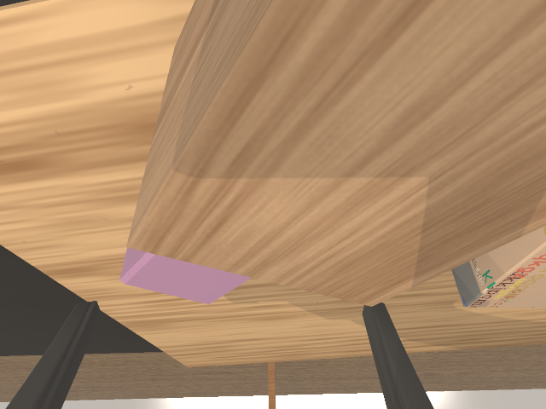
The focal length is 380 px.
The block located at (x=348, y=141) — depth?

4.1cm.

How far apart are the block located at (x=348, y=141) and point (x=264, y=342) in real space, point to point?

It comes to 27.1cm.

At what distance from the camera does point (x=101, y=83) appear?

Approximately 9.9cm.

